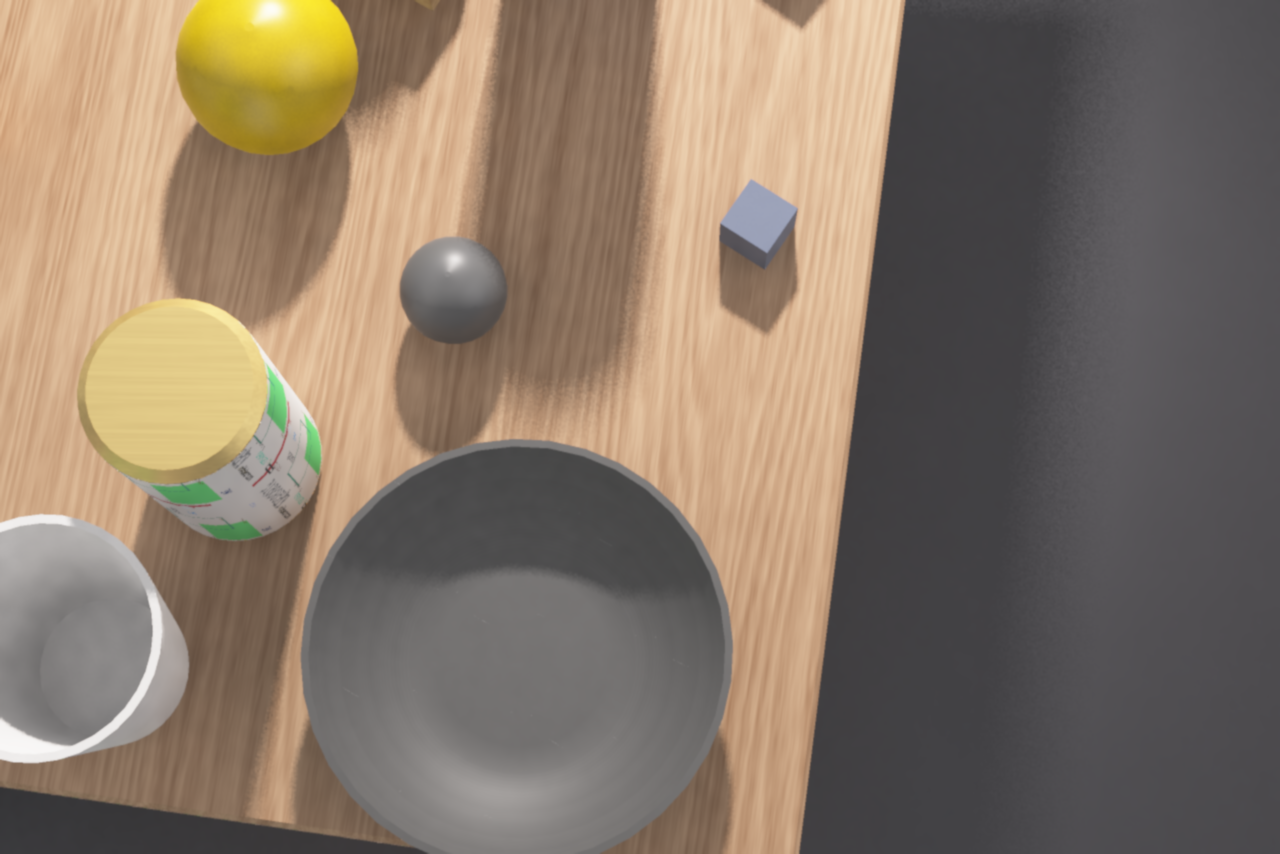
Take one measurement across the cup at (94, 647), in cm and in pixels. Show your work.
Physical size ≈ 7.8 cm
Endpoints: (94, 525), (94, 750)
Apparent size = 750 - 525 = 225 px
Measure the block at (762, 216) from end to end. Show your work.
Physical size ≈ 2.8 cm
Endpoints: (738, 252), (777, 195)
Apparent size = √((777 - 738)² + (252 - 195)²) = 69 px
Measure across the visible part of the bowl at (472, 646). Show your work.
Physical size ≈ 16.2 cm
Endpoints: (301, 646), (732, 646)
Apparent size = 732 - 301 = 431 px
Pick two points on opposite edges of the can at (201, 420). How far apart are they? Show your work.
Physical size ≈ 6.2 cm
Endpoints: (137, 485), (266, 357)
Apparent size = √((266 - 137)² + (485 - 357)²) = 182 px
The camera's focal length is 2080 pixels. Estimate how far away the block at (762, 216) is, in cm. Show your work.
Distance = focal length · physical size / apparent size = 2080 · 2.8 / 69 = 84.4 cm
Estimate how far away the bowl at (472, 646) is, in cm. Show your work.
Distance = focal length · physical size / apparent size = 2080 · 16.2 / 431 = 78.2 cm
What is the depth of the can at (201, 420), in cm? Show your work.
Distance = focal length · physical size / apparent size = 2080 · 6.2 / 182 = 70.9 cm
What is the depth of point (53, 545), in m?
0.753
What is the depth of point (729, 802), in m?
0.800
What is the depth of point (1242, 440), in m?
1.739
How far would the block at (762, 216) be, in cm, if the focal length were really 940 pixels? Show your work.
Distance = focal length · physical size / apparent size = 940 · 2.8 / 69 = 38.1 cm
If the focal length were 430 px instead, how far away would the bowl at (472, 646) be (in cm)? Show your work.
Distance = focal length · physical size / apparent size = 430 · 16.2 / 431 = 16.2 cm
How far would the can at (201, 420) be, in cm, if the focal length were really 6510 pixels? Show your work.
Distance = focal length · physical size / apparent size = 6510 · 6.2 / 182 = 221.8 cm
